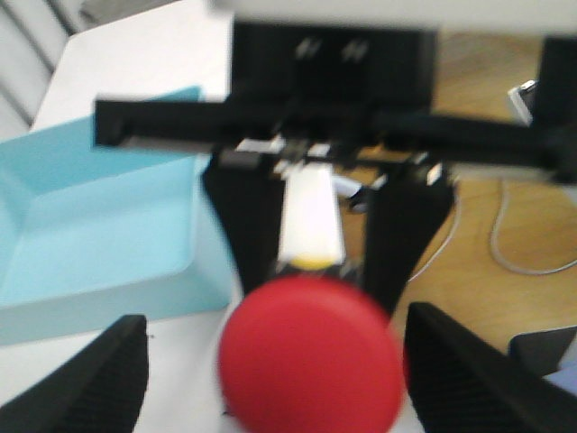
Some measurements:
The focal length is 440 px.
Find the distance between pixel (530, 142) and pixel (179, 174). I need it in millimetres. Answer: 459 mm
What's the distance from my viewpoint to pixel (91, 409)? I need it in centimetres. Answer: 7.4 cm
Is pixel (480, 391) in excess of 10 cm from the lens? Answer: no
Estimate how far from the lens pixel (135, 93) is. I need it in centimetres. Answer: 67.4 cm
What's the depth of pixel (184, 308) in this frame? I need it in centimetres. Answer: 43.0 cm
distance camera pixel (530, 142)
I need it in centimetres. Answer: 13.8 cm
